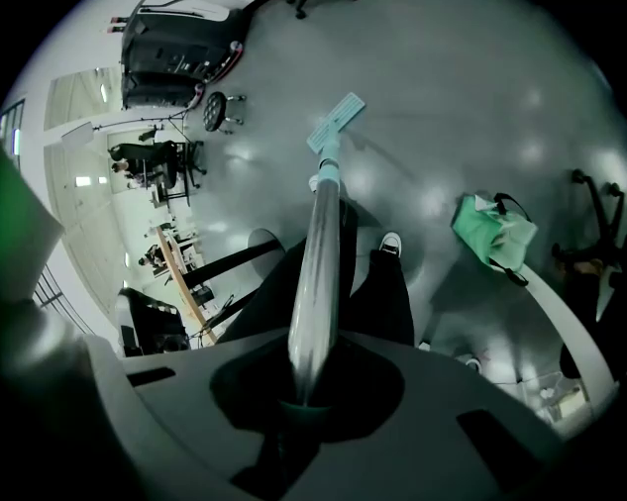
From the camera, how far is the spot at (x=302, y=193)? Use meters.
0.853
From the camera, how far is the spot at (x=306, y=201)? Use meters.
0.856
From the camera, how far is the spot at (x=276, y=242)? Use meters.
1.126
From the camera, how far is the spot at (x=402, y=170)? Use meters.
0.541
From the camera, how far is the spot at (x=366, y=121)? Use meters.
0.533
From the camera, how far is the spot at (x=200, y=241)? Use meters.
2.438
Depth reading at the spot at (x=205, y=288)? Use meters.
4.799
